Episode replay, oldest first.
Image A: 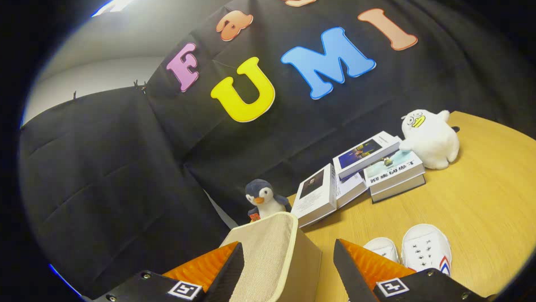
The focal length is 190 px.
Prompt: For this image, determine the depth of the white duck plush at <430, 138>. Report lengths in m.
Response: ~0.355 metres

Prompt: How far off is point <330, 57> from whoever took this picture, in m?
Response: ~0.726 metres

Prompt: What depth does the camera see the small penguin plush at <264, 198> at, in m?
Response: ~0.632 metres

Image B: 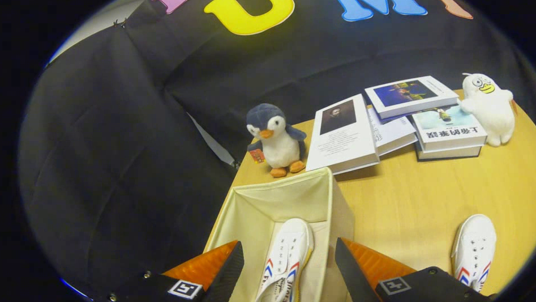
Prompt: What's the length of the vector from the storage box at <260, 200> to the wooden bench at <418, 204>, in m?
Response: ~0.314 metres

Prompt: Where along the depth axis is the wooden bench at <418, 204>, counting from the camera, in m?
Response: ~0.256 metres

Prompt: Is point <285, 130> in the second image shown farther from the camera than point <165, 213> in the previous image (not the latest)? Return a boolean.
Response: false

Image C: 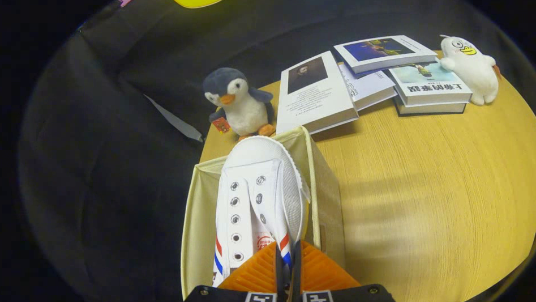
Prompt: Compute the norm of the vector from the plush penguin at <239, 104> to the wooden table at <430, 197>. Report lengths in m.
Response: ~0.450 metres

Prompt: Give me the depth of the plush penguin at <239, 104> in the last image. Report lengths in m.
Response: ~0.424 metres

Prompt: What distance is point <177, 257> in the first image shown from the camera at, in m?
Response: ~0.765 metres

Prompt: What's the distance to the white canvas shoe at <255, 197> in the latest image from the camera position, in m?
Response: ~0.144 metres

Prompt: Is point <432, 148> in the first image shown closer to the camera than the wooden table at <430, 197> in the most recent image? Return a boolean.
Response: false

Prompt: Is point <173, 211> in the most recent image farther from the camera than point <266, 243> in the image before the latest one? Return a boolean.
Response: true

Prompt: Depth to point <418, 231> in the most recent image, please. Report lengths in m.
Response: ~0.197 metres

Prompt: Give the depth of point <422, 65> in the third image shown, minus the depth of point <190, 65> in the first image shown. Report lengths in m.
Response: -0.690 metres

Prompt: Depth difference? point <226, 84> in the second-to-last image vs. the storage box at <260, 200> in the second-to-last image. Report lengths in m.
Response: ~0.465 metres

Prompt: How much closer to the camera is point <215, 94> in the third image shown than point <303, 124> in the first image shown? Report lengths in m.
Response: 0.489 metres

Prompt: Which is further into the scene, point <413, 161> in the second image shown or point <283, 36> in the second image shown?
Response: point <283, 36> in the second image shown

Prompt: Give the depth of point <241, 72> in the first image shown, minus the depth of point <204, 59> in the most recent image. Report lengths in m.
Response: 0.239 metres

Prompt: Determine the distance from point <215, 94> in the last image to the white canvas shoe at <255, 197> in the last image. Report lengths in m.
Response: ~0.329 metres

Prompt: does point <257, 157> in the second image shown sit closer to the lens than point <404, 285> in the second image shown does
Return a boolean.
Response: false

